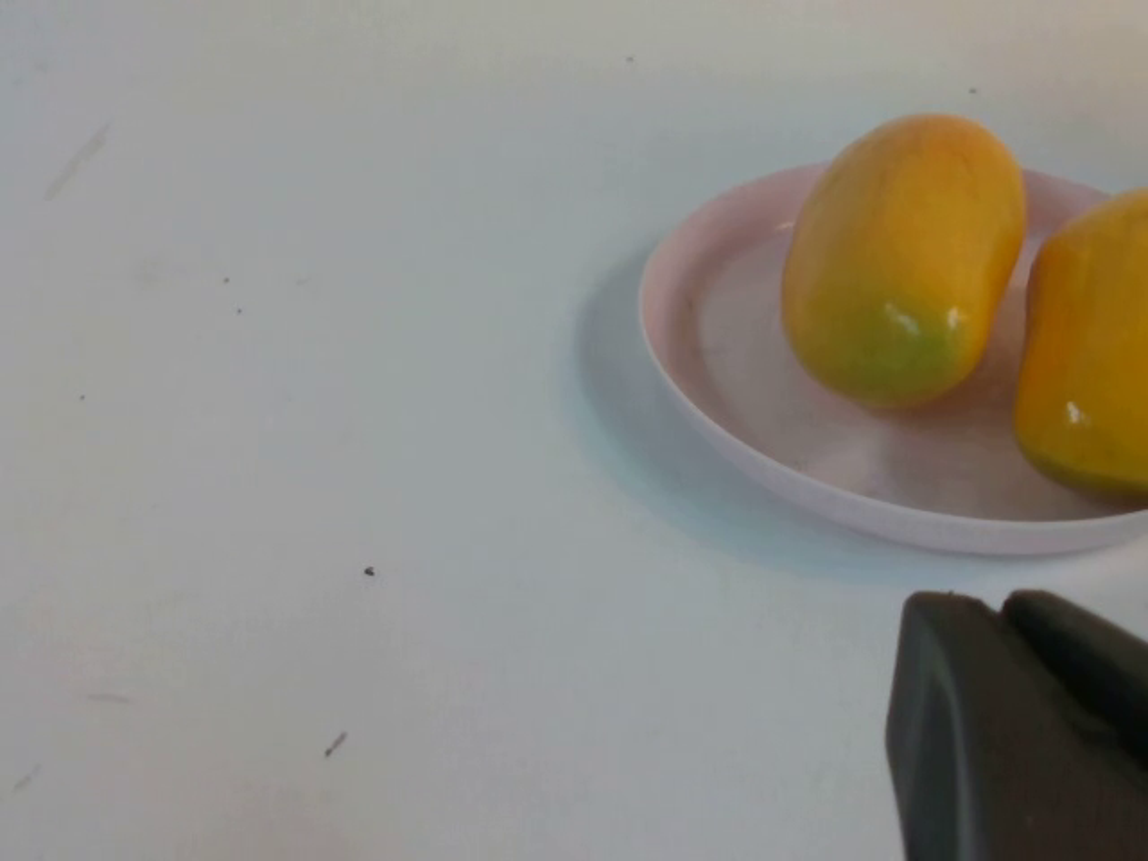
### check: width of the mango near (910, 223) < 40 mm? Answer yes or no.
no

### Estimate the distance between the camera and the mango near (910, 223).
289 mm

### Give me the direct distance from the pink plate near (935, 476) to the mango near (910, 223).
70 mm

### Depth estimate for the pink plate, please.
306 mm

